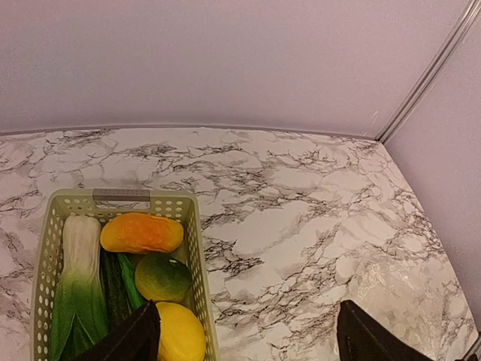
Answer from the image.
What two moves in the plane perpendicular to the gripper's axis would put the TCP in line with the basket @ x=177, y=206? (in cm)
Left: 9.7 centimeters, then down: 8.5 centimeters
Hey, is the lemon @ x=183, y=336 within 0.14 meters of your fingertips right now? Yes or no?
No
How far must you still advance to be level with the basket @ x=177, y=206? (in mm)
~243 millimeters
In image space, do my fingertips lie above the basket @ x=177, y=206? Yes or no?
No
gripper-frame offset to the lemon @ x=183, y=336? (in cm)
Left: 6.8 centimeters, then down: 15.6 centimeters, then forward: 8.2 centimeters
